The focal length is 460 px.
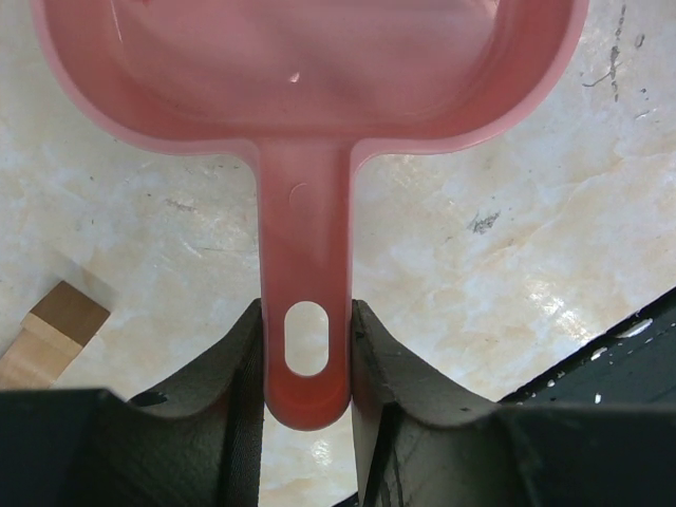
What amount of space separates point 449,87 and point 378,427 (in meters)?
0.109

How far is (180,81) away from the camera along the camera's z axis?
0.142m

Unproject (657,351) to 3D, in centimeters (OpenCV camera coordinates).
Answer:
(13.8, 4.2, 20.5)

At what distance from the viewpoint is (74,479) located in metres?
0.029

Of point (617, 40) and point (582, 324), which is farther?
point (582, 324)

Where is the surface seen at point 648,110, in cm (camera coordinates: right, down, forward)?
(10.5, -4.9, 16.0)

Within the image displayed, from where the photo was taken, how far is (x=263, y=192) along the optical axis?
0.400ft

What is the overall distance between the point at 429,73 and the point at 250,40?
0.056 m

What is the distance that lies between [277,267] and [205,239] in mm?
64

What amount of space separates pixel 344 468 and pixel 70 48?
223 mm

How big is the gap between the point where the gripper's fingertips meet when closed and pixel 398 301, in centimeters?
5.7

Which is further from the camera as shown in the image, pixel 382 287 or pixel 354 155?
pixel 382 287

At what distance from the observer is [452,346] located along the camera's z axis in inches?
8.06

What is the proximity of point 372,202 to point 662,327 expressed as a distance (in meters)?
0.136

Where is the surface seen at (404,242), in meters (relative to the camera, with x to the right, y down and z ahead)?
(0.026, -0.004, 0.181)

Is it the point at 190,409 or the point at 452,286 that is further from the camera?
the point at 452,286

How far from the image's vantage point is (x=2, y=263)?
183 millimetres

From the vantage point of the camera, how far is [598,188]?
17.2 centimetres

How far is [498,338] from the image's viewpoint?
0.203 metres

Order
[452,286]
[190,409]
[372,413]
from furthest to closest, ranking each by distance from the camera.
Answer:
[452,286] → [372,413] → [190,409]

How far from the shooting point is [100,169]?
0.166 meters

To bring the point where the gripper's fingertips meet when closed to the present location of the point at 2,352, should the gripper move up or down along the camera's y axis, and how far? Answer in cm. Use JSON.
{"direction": "down", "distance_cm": 2.7}

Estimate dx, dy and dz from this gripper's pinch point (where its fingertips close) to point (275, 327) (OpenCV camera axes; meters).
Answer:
(-0.009, 0.002, -0.017)

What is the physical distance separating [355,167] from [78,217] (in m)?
0.120

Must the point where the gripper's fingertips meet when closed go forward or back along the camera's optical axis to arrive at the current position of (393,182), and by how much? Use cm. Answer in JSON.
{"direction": "forward", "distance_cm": 2.1}

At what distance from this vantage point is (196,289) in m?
0.190

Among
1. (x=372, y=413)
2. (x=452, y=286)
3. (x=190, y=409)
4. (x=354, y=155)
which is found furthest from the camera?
(x=452, y=286)
